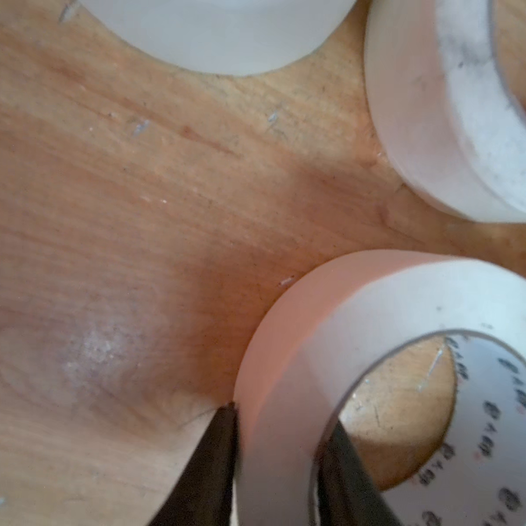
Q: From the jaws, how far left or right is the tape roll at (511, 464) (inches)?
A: 3in to the right.
